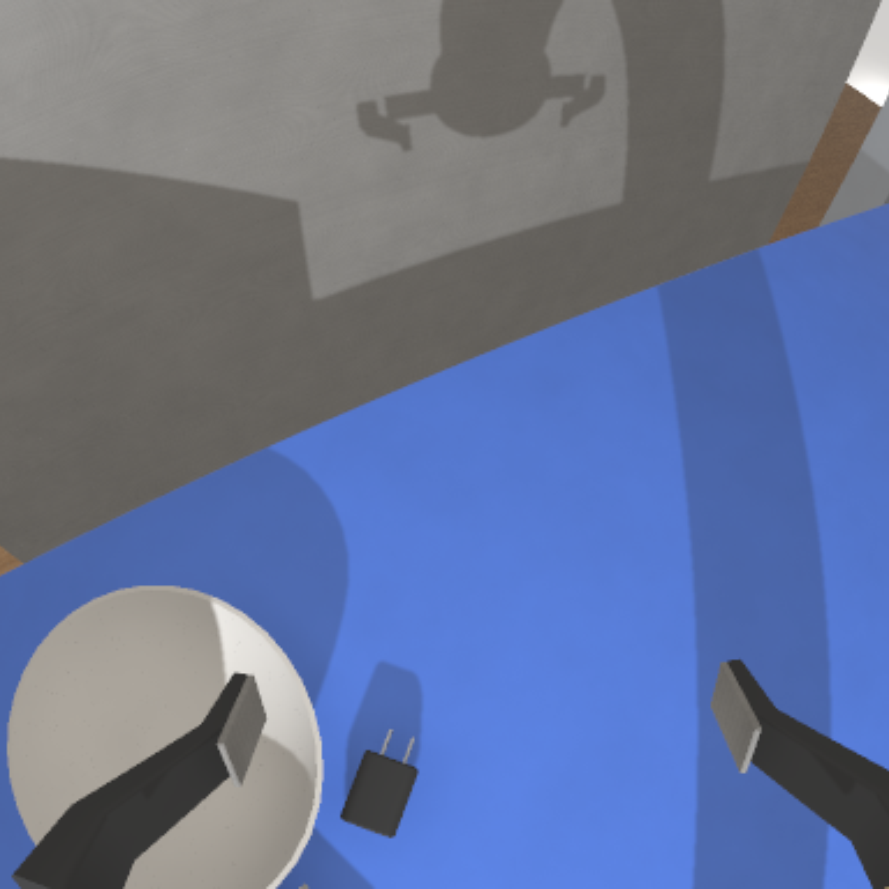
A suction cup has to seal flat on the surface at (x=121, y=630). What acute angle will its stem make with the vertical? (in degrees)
50 degrees.
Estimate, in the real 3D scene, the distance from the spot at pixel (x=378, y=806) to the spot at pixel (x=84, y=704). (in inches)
7.2in.
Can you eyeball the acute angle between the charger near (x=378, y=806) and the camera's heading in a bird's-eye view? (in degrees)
16 degrees.
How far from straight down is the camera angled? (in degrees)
32 degrees.
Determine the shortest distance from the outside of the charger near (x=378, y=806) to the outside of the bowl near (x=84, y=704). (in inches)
0.8in.
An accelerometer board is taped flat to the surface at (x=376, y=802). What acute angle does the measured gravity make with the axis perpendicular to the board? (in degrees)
0 degrees.
